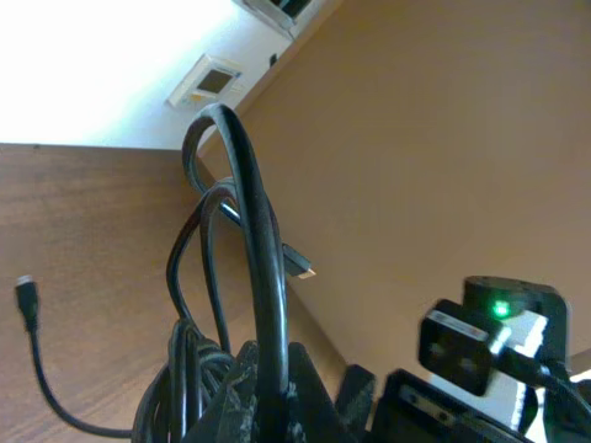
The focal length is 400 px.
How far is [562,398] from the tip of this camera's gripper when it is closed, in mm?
266

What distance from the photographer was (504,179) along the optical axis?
0.760m

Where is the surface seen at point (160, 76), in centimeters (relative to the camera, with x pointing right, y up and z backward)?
(-24.2, 26.0, -70.7)

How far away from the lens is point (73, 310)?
0.515 meters

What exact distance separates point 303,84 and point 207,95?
0.736ft

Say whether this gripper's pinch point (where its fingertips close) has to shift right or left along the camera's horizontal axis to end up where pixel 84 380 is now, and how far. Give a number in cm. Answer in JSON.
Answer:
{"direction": "left", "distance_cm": 25.1}

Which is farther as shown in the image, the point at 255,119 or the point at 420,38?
the point at 255,119

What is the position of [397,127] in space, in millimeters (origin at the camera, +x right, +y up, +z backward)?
(209, 194, -833)

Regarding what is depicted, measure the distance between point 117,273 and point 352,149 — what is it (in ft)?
1.768

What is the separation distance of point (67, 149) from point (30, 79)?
0.178 meters

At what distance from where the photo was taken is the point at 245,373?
0.075 metres

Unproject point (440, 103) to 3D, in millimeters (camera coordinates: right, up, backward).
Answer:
(282, 230, -791)

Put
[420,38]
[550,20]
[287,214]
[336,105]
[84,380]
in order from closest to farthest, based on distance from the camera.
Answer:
1. [84,380]
2. [550,20]
3. [420,38]
4. [336,105]
5. [287,214]

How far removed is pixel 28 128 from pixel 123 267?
263 mm

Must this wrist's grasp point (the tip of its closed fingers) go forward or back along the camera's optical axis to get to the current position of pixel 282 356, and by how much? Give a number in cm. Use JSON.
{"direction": "back", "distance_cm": 1.8}

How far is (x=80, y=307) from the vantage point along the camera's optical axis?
20.78 inches

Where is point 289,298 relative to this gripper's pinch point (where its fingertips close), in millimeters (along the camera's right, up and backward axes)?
(-9, -146, -844)

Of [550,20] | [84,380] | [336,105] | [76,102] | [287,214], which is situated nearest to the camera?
[84,380]

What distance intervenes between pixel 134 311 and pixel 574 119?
2.603 ft

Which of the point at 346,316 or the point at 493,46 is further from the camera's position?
the point at 346,316

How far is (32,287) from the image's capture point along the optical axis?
493 millimetres

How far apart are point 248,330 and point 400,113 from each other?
20.86 inches

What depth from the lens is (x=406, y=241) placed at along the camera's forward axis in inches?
33.64

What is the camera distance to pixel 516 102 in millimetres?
736

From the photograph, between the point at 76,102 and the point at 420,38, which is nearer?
the point at 76,102

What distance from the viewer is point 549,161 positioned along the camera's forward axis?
72.5cm

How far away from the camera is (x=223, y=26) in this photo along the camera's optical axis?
70.6 centimetres
